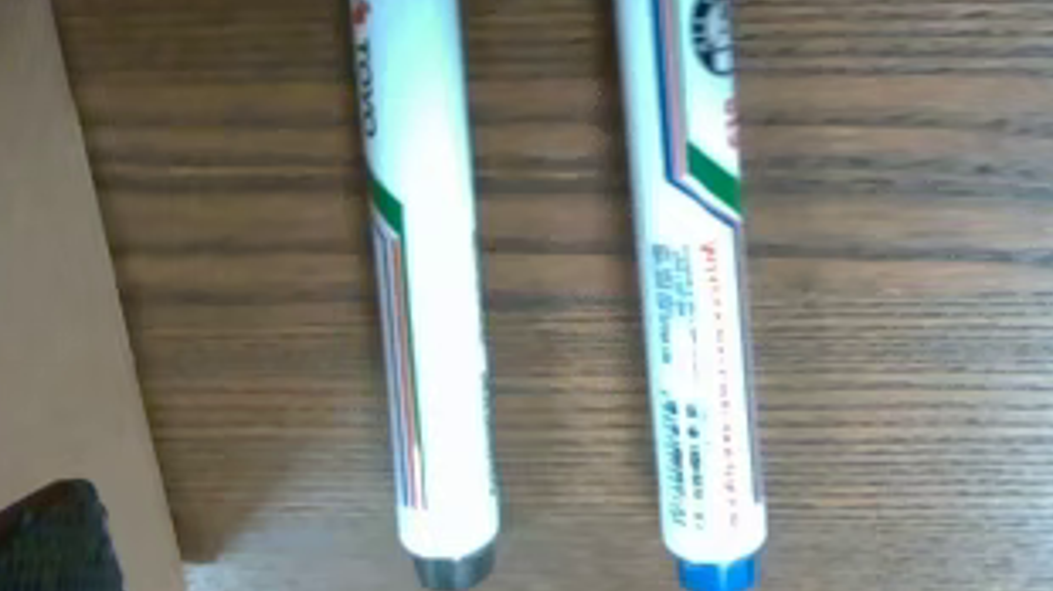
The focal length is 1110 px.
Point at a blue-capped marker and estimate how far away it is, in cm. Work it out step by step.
Position in the image: (670, 5)
Edge pixels: (628, 107), (736, 100)
Apparent size = sqrt((736 - 628)^2 + (107 - 100)^2) = 108 px
Actual size: about 1.5 cm
Depth = focal length * actual size / apparent size = 1110 * 1.5 / 108 = 15.4 cm
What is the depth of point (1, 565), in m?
0.078
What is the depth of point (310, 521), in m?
0.191
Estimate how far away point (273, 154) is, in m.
0.175
